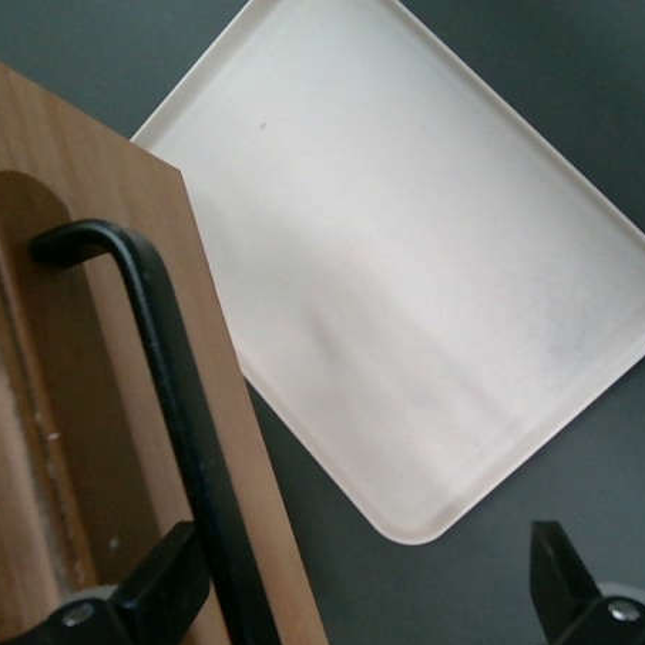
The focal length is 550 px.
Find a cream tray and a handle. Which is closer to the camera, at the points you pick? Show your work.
Cream tray: at (406, 272), depth ≈ 39.7 cm
Handle: at (171, 400), depth ≈ 13.9 cm
Depths: 13.9 < 39.7
Closer to the camera: handle
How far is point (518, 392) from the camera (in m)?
0.382
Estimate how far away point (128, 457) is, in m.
0.166
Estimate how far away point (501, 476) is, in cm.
38.2
